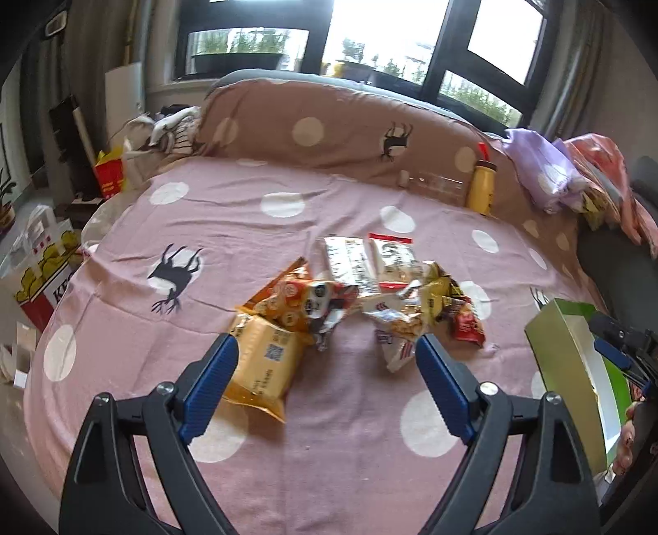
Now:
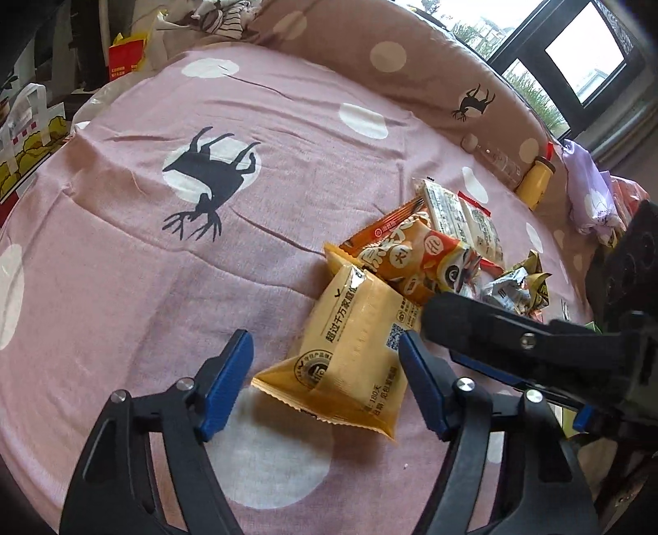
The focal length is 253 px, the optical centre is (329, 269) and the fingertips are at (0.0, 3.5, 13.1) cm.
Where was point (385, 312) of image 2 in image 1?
[263, 337]
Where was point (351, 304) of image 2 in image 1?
[241, 335]
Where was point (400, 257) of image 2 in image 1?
[273, 302]
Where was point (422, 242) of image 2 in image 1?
[283, 290]
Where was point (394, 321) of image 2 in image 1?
[270, 342]
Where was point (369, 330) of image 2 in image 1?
[251, 348]
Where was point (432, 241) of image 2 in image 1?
[288, 288]
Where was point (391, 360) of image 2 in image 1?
[269, 365]
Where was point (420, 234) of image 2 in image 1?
[282, 285]
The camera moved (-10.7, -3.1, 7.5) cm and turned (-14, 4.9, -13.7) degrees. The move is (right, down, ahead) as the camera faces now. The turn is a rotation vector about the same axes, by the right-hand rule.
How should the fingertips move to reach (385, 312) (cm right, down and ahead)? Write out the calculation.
In image 1: (263, 337)
Lens distortion: small
Corrected for the turn = (263, 337) rotated by (14, -4.9, 13.7) degrees = (235, 255)
Shift in x = 235 - 385 = -150 px
Pixels from centre = 235 - 329 = -94 px
Depth = (focal length × move right - pixels from centre × move ahead) / shift = (253 × (-10.7) - (-94) × 7.5) / (-150) = (-2707.1 - (-705)) / (-150) = -2002.1 / (-150) = 13.3 cm
Right of the camera = (x - centre x) × depth / focal length = (385 - 329) × 13.3 / 253 = 2.9 cm
Down from the camera = (y - centre y) × depth / focal length = (312 - 269) × 13.3 / 253 = 2.3 cm
From the fingertips = (right, down, depth) - fingertips = (2.9, 2.3, 13.3) - (0.0, 3.5, 13.1) = (2.9, -1.2, 0.2) cm
Would closing now pinch that exact spot? maybe
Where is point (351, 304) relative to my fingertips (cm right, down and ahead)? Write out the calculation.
In image 1: (241, 335)
Lens distortion: too large to triangulate
Depth ≈ 12.0 cm
Right of the camera = (x - centre x) × depth / focal length = (351 - 329) × 12.0 / 253 = 1.0 cm
Down from the camera = (y - centre y) × depth / focal length = (304 - 269) × 12.0 / 253 = 1.7 cm
From the fingertips = (right, down, depth) - fingertips = (1.0, 1.7, 12.0) - (0.0, 3.5, 13.1) = (1.0, -1.8, -1.1) cm
Would closing now pinch that exact spot? no
